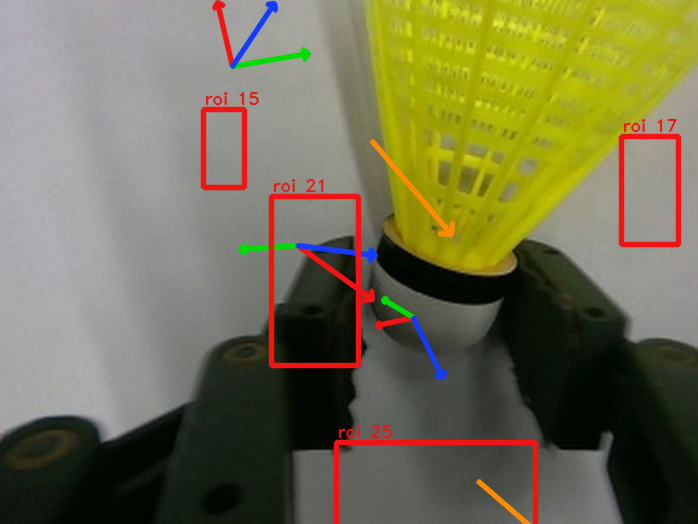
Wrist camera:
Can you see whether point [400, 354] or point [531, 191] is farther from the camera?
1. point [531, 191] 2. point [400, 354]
2

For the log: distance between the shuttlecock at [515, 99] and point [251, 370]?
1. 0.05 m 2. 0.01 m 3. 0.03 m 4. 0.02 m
1

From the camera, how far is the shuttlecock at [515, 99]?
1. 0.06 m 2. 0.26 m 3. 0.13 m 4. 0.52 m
1

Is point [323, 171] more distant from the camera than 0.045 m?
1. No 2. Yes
2

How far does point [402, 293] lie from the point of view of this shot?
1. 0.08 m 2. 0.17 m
1

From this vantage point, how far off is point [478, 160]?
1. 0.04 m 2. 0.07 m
2

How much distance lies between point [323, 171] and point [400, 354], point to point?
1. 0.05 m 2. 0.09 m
1

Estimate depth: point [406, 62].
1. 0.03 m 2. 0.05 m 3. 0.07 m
3

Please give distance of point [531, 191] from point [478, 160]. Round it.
0.01 m.

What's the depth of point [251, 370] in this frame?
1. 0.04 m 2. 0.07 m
2

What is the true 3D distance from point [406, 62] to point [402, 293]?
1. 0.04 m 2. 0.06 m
1

